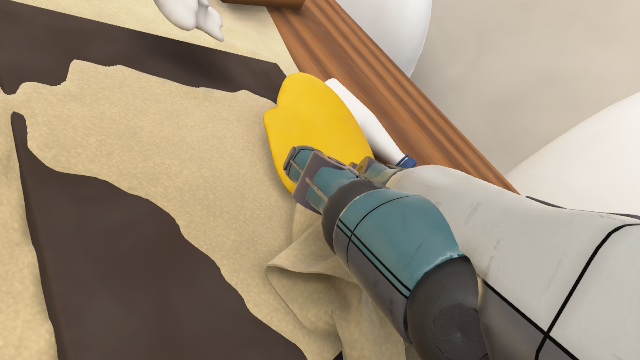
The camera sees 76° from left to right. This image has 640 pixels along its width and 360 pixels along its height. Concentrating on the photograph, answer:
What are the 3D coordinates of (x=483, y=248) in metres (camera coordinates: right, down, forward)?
(0.036, 0.015, 0.091)

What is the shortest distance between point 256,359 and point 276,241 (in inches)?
2.87

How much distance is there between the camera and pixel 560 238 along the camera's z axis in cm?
7.9

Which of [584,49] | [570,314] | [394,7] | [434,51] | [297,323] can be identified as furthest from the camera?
[434,51]

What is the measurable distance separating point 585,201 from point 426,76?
0.717 metres

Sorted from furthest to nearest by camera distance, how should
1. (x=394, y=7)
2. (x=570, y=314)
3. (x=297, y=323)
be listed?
(x=394, y=7), (x=297, y=323), (x=570, y=314)

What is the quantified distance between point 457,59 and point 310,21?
89.8 centimetres

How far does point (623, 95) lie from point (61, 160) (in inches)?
51.90

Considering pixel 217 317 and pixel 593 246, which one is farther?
pixel 217 317

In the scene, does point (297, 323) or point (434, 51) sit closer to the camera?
point (297, 323)

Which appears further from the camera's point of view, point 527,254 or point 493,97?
point 493,97

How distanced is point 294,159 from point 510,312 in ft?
0.461

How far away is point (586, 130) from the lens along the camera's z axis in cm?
101.6

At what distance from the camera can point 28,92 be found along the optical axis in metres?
0.218

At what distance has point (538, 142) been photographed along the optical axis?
124.8 cm

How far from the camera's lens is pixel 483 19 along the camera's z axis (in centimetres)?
135.4

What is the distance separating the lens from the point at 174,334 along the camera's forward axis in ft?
0.562

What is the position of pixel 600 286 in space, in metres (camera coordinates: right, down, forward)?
(0.046, 0.018, 0.068)

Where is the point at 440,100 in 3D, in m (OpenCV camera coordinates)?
(0.429, -0.283, 1.465)

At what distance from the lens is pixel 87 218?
187 millimetres

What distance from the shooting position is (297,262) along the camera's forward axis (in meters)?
0.211

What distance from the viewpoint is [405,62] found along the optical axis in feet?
3.355

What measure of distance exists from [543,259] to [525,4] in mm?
1435
